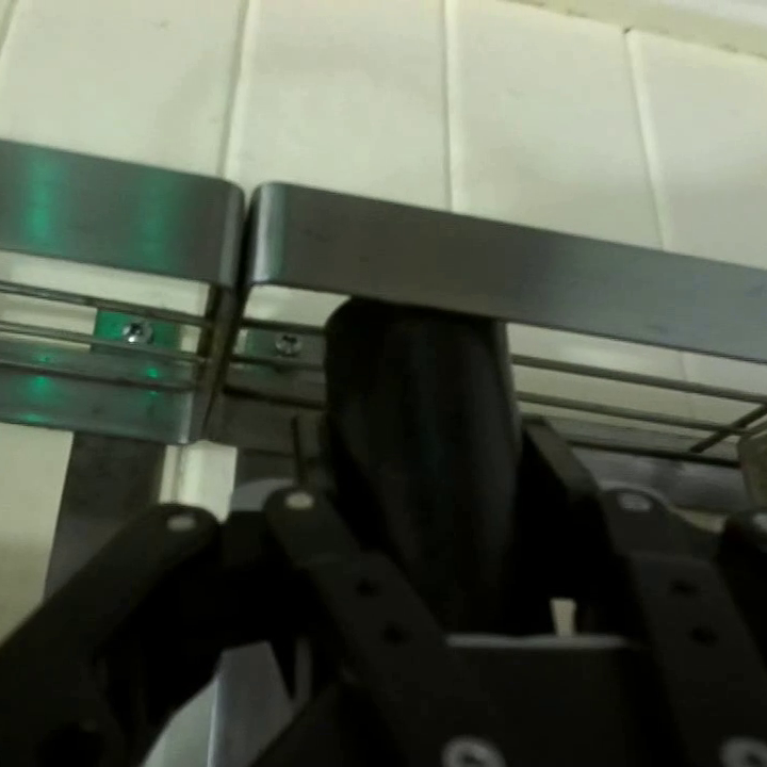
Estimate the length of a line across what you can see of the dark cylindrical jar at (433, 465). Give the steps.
Physical span ≈ 3.5 cm
Edges: (326, 461), (518, 469)
Span in the image = √((518 - 326)² + (469 - 461)²) = 192 px
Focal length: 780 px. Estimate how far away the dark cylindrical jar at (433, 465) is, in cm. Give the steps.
Depth = focal length × physical span / span in the image = 780 × 3.5 / 192 = 14.2 cm
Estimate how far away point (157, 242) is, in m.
0.145
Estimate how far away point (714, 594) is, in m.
0.096
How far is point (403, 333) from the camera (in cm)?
14.9
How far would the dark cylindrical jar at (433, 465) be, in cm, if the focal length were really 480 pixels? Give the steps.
Depth = focal length × physical span / span in the image = 480 × 3.5 / 192 = 8.8 cm
